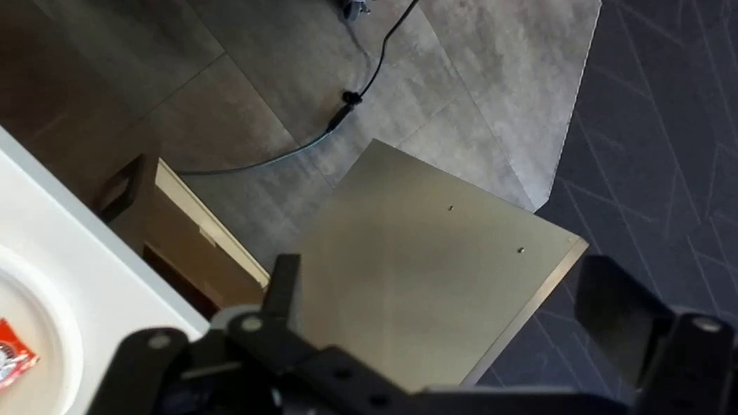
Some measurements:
The distance from the camera to point (88, 50) comes out to 113.3cm.
Along the camera's viewing axis, point (88, 38) is 112.6cm out.
From the viewpoint of this photo, point (39, 80) is 67.8cm away.
Between point (499, 1) and point (422, 298), the more distant from the lens is point (499, 1).
Point (140, 345) appears at a camera distance of 10.1cm.
Point (88, 38) and point (39, 80) sit about 52.5cm from each other.
Measured in 3D, the distance from point (88, 50) to point (499, 1) is 104.7cm.
